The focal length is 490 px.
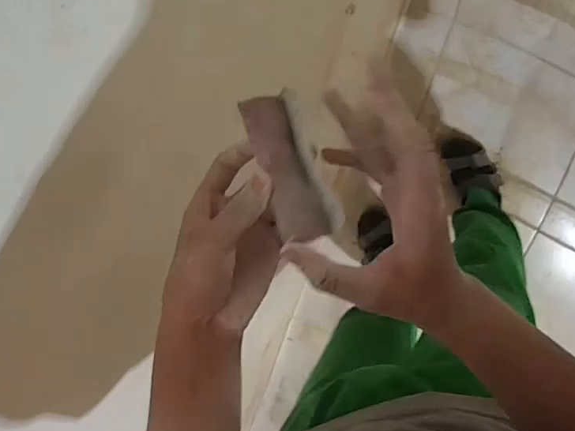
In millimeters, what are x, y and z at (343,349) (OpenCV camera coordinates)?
(93, 217, 766)

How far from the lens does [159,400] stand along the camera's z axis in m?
0.34

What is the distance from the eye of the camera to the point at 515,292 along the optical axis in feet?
2.34

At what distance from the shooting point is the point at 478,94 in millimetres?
1061

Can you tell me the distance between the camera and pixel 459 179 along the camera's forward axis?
112.4 centimetres

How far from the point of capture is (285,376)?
1.54 m

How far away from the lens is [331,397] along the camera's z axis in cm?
57.2

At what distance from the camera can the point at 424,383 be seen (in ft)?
1.70

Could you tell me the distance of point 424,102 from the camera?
1.12 meters

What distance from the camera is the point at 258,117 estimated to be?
0.32 metres
